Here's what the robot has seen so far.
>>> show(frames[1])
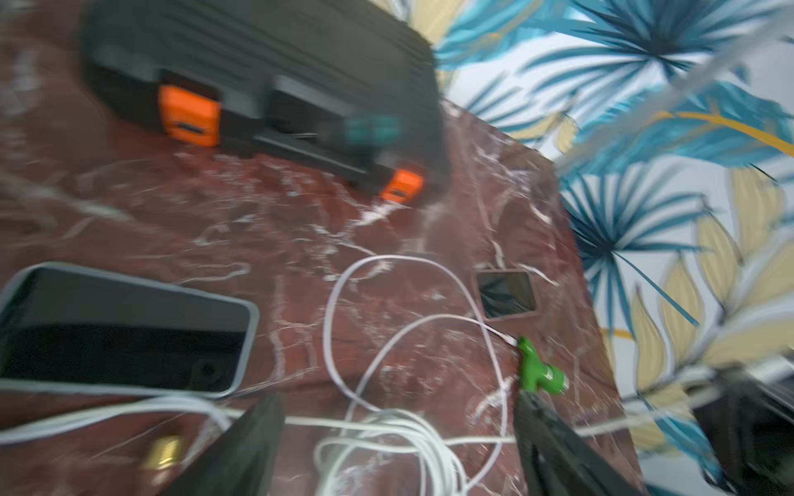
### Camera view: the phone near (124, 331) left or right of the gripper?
The phone near (124, 331)? left.

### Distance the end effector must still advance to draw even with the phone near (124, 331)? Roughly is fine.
4 inches or so.

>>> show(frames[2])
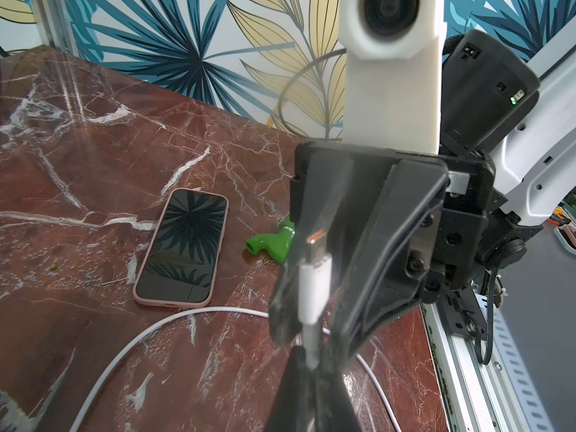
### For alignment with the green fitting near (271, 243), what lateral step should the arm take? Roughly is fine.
Something like 2 inches to the left.

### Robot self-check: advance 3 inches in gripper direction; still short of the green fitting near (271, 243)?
Yes

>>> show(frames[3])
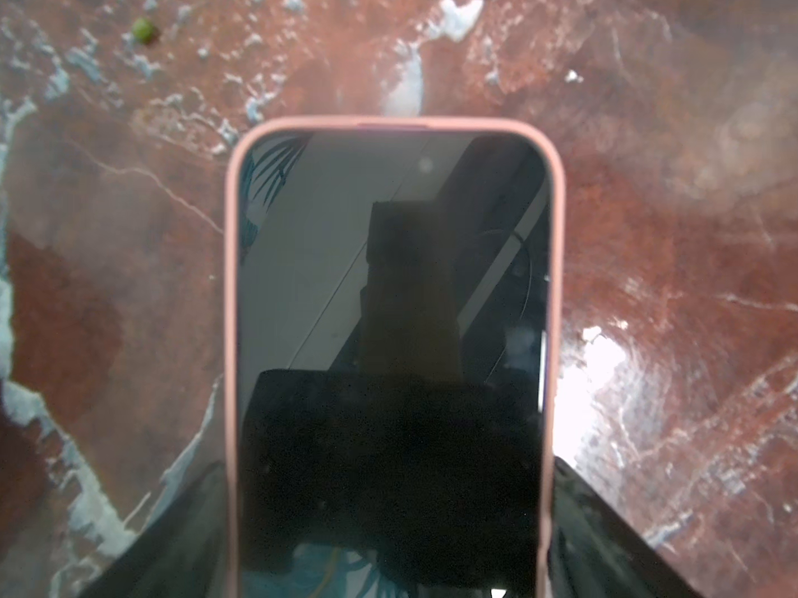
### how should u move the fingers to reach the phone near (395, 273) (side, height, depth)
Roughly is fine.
That's 0 inches to the right, 2 inches up and 1 inch forward.

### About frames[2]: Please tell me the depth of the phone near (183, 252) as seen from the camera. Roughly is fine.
Around 12 inches.

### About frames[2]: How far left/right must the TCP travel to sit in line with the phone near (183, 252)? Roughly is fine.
Just about 6 inches to the left.

